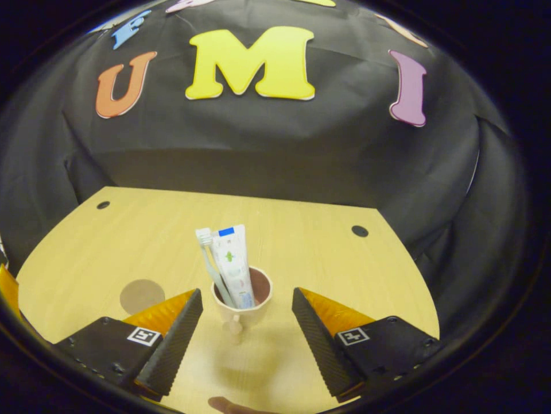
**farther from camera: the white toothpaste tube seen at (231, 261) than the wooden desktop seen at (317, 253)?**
No.

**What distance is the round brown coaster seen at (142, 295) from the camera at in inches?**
I'd estimate 9.4 in.

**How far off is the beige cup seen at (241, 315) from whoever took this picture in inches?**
Around 7.3 in.

